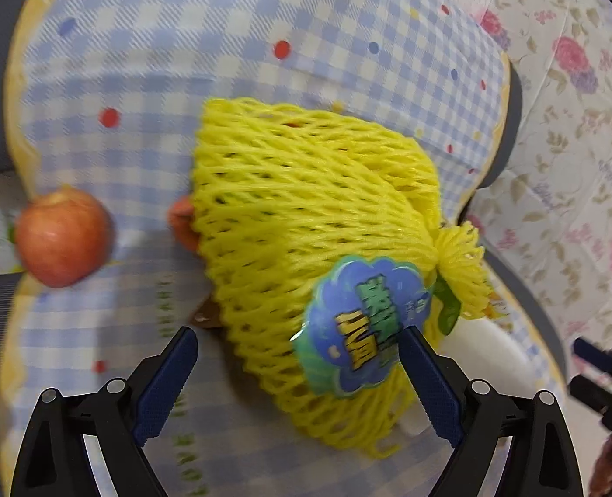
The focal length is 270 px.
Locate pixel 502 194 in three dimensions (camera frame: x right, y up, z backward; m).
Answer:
(0.485, 0.136, -0.528)

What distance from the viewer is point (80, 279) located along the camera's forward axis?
148 millimetres

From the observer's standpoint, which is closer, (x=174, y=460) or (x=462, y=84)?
(x=174, y=460)

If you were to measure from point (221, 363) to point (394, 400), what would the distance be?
0.324 ft

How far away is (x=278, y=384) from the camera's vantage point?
0.104 metres

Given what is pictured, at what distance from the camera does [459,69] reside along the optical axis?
234 millimetres

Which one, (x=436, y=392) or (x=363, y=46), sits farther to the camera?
(x=363, y=46)

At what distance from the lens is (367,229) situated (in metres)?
0.106

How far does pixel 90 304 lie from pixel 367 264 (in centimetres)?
17.9

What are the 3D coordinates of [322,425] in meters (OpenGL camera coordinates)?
(0.008, -0.082, -0.106)

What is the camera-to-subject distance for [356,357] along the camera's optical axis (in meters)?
0.102

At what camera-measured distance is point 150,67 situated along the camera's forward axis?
0.119m

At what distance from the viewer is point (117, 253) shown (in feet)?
0.605

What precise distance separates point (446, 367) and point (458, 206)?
1.307ft

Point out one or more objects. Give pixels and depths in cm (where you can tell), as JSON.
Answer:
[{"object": "blue-and-green label", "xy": [361, 327], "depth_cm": 10.1}, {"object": "red apple", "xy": [63, 239]}]

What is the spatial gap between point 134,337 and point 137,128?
0.450ft

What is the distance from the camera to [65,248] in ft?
0.399

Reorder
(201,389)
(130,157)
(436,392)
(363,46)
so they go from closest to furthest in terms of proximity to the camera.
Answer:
(436,392)
(201,389)
(130,157)
(363,46)
